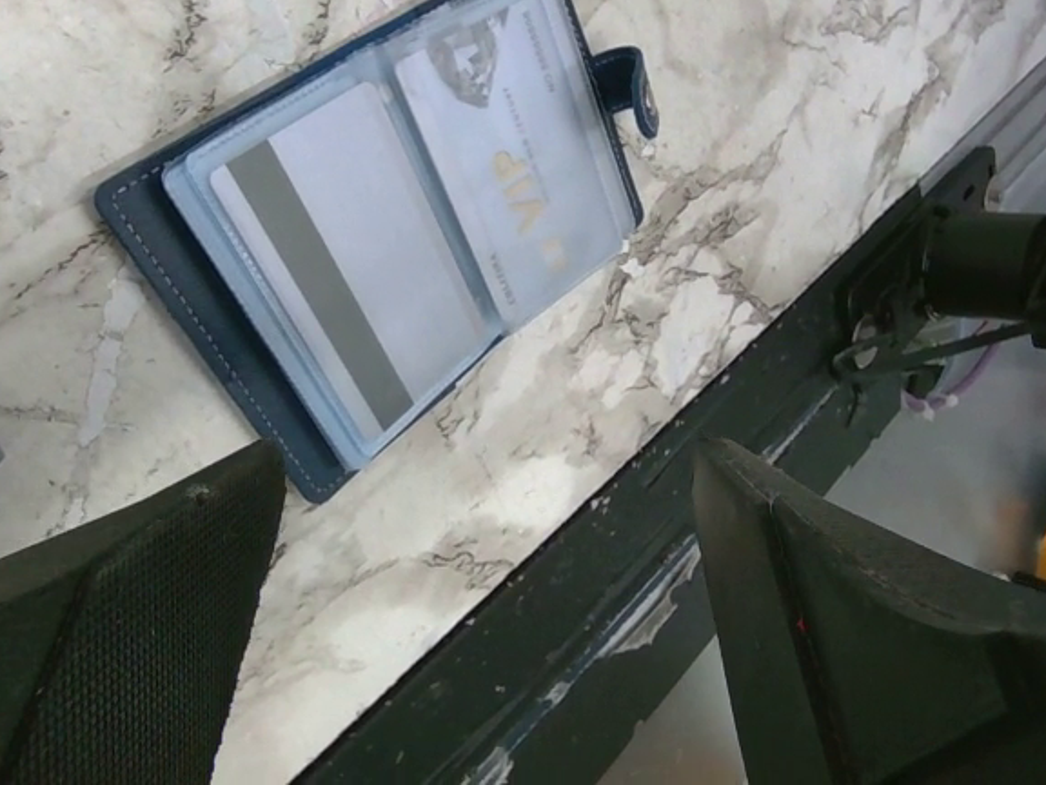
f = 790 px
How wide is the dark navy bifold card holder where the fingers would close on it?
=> 99 mm
